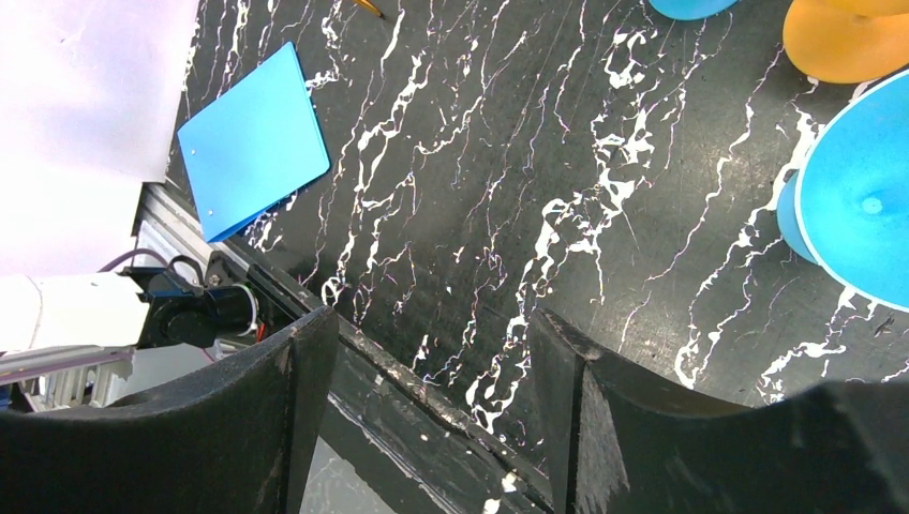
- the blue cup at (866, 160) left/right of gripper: right
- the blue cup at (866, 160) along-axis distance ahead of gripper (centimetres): 8.1
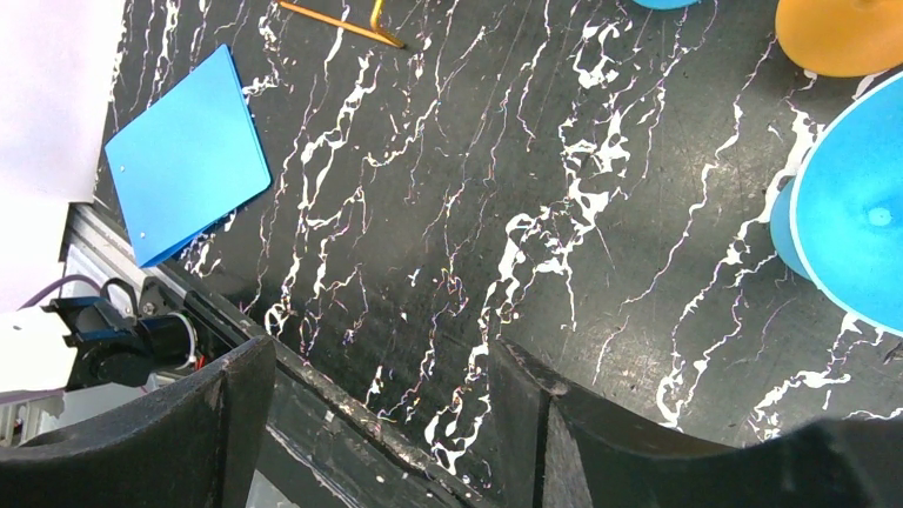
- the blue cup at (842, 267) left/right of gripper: right
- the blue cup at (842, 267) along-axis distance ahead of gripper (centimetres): 3.3
